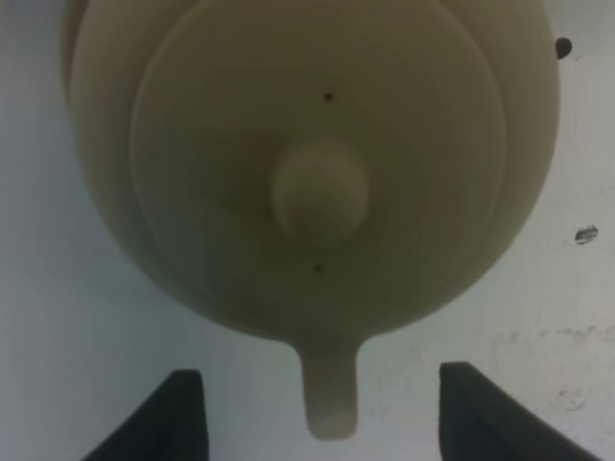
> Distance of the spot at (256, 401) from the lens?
19.2 cm
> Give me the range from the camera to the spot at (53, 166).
15.7 cm
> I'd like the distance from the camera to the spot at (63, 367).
18.3 cm
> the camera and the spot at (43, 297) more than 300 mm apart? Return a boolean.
false
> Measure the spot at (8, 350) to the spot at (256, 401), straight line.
7.8 cm
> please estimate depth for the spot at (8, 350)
17.9 cm
